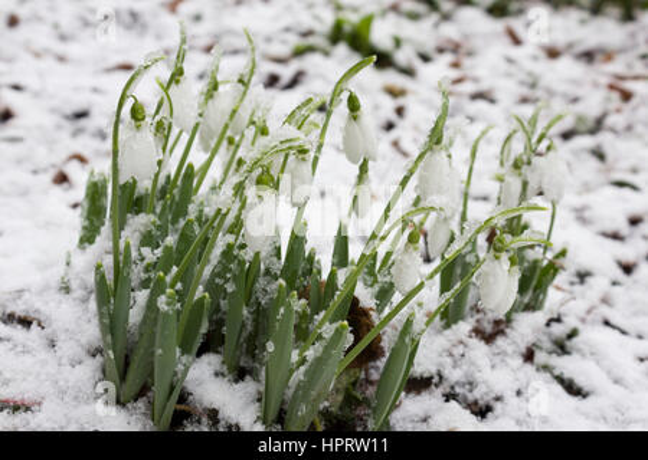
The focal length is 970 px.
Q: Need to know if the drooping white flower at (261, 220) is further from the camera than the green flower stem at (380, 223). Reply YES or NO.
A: NO
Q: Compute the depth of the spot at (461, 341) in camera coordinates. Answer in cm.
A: About 49.8 cm.
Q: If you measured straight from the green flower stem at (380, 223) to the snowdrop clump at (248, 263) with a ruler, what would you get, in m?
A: About 0.067 m apart.
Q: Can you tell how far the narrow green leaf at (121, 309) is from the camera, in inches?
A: The depth is 16.1 in.
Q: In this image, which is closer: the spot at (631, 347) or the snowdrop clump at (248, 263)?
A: The snowdrop clump at (248, 263) is nearer.
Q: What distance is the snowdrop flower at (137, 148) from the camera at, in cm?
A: 38.2 cm.
